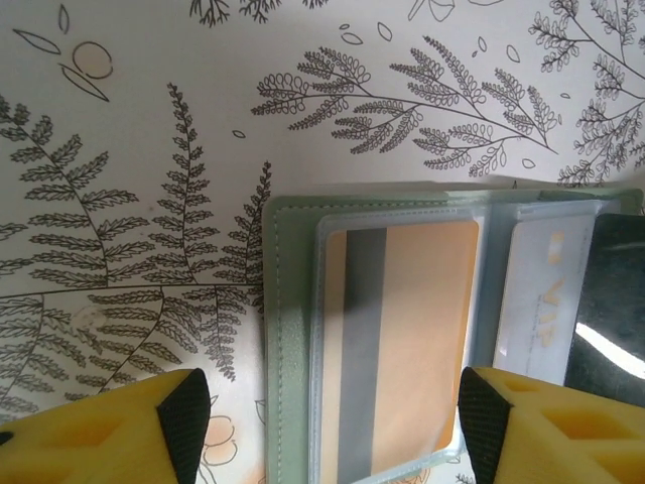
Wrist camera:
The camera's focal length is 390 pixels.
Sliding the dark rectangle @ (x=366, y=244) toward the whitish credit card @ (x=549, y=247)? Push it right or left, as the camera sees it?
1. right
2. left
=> 1
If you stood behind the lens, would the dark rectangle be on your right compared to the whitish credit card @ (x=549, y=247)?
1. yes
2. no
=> 2
